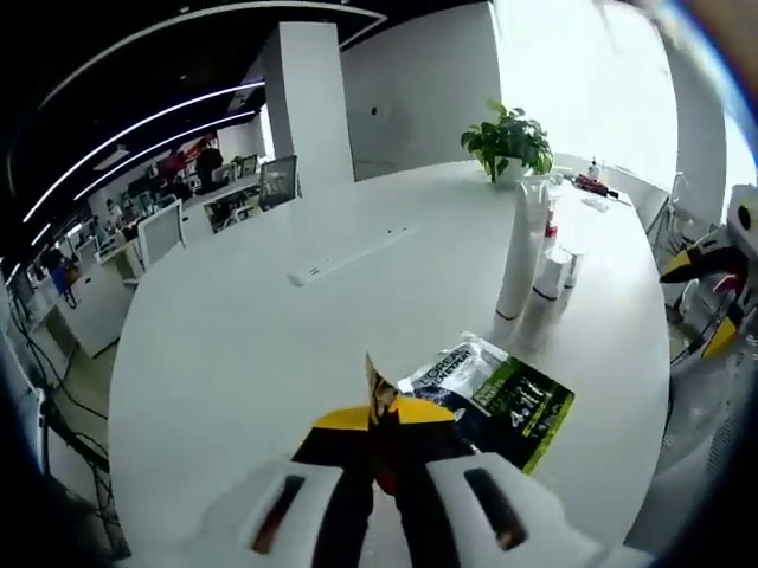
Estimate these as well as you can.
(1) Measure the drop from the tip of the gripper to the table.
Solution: Roughly 110 millimeters
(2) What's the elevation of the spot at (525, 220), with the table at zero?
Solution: Roughly 148 millimeters
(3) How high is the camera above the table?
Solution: Roughly 222 millimeters
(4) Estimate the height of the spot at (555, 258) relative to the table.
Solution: Roughly 116 millimeters
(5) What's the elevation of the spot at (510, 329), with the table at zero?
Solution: Roughly 19 millimeters
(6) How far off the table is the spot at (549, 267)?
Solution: Roughly 108 millimeters
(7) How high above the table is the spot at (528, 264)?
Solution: Roughly 103 millimeters
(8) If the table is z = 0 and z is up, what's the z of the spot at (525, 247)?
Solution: Roughly 122 millimeters
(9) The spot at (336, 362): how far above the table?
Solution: Roughly 0 millimeters
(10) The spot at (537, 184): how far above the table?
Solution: Roughly 179 millimeters
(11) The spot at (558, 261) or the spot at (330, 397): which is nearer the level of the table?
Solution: The spot at (330, 397)
